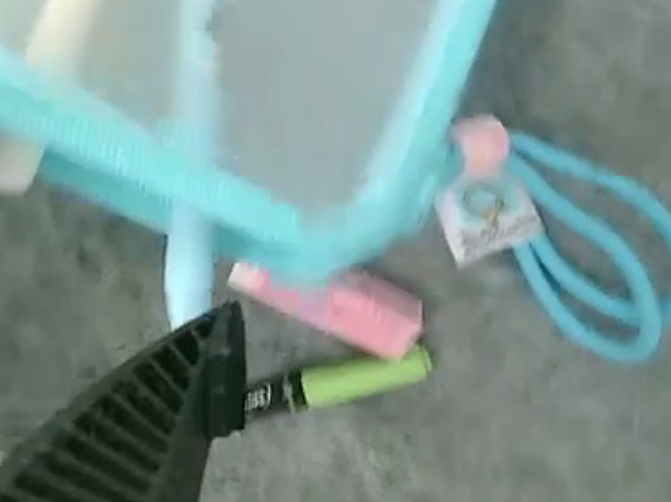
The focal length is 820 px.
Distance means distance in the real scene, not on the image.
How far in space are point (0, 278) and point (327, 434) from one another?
0.117 m

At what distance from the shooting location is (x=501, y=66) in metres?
0.255

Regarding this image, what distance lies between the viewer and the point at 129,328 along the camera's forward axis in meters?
0.265

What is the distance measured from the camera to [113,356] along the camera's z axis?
266 mm

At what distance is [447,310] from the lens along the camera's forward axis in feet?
0.885

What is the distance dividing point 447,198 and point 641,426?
4.00 inches

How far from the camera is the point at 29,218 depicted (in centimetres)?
25.5

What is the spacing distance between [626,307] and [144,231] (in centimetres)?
15.5

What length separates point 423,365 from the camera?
10.59 inches

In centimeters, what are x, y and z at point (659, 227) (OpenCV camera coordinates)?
(10.2, -0.8, 26.6)

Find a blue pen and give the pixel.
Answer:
(194,42)

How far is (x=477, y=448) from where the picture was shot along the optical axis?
11.02 inches

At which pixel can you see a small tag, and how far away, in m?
[479,212], 0.257 m

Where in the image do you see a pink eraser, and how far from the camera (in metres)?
[327,303], 0.254 metres

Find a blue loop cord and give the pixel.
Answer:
(615, 252)

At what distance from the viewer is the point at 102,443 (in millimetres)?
101

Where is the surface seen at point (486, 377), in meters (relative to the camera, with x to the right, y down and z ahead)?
(0.049, 0.041, 0.275)

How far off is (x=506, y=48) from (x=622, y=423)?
12.8 centimetres
